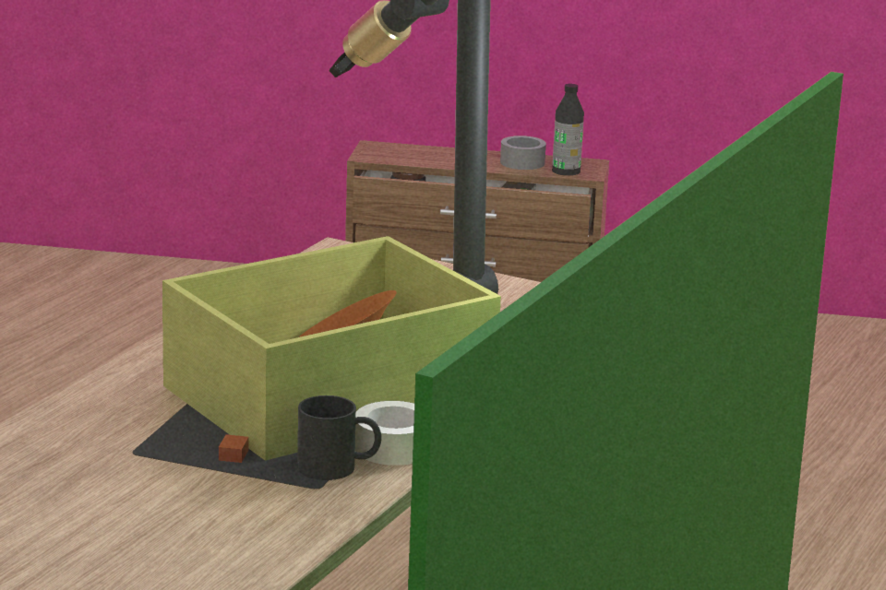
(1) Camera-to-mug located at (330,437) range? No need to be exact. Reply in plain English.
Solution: The distance from the camera to the mug located at (330,437) is 10 ft.
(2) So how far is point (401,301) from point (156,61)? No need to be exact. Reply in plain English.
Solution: Going straight from point (401,301) to point (156,61) covers 9 ft.
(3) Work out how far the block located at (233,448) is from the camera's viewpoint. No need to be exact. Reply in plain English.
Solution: From the viewpoint of this photo, the block located at (233,448) is 10 ft away.
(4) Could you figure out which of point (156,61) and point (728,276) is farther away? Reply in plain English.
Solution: Between point (728,276) and point (156,61), the one that lies farther from the camera is point (156,61).
